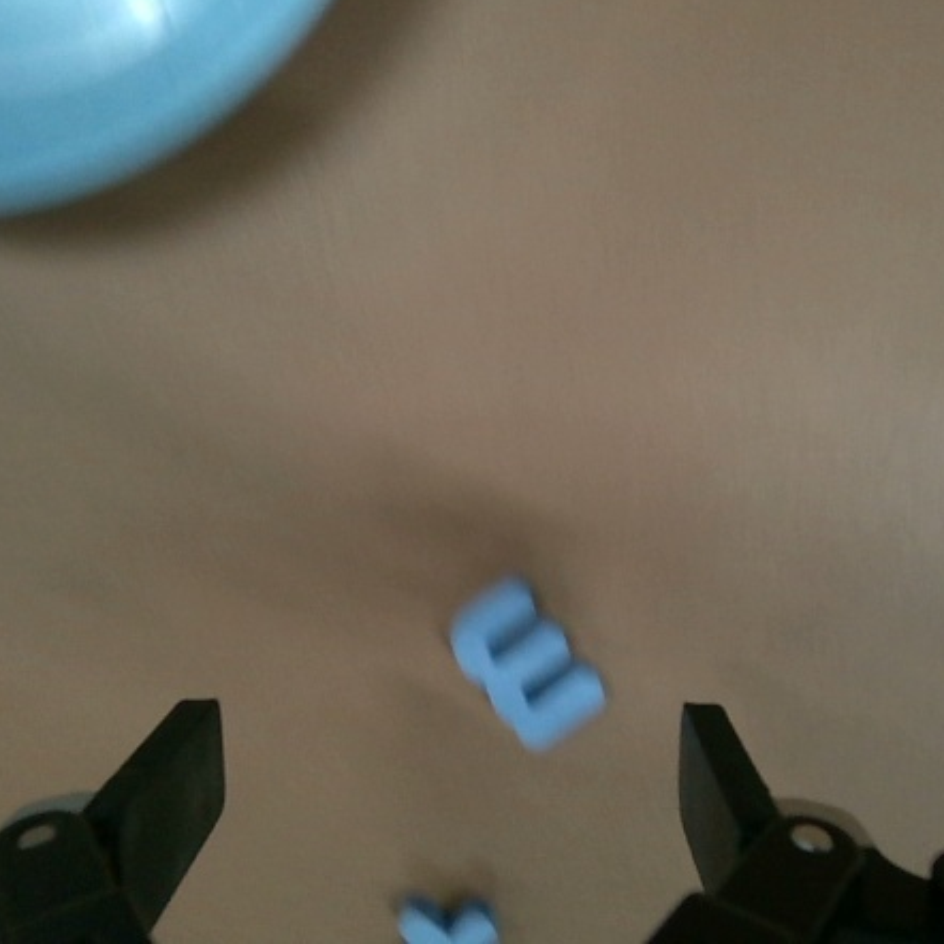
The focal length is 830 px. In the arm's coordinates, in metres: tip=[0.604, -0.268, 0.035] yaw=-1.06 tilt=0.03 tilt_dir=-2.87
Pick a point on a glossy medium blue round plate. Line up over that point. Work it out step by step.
Glossy medium blue round plate: pixel (9, 67)
Spot straight below the gripper: (461, 673)
Offset right in the picture ≈ -0.094 m
Offset up in the picture ≈ 0.142 m
Picture right, in the arm's axes = (cos(yaw), sin(yaw)) = (cos(-1.06), sin(-1.06)) = (0.489, -0.872)
Picture up, in the arm's axes = (-sin(yaw), cos(yaw)) = (0.872, 0.489)
Move = offset right * picture right + offset up * picture up = -0.094 * (0.489, -0.872) + 0.142 * (0.872, 0.489) = (0.078, 0.151) m
Goal = tip + move = (0.604, -0.268) + (0.078, 0.151) = (0.682, -0.117) m
Length of the move = sqrt(0.078^2 + 0.151^2) = 0.170 m
Lined up before moving (within 0.02 m)? 0.170 >= 0.02, so no
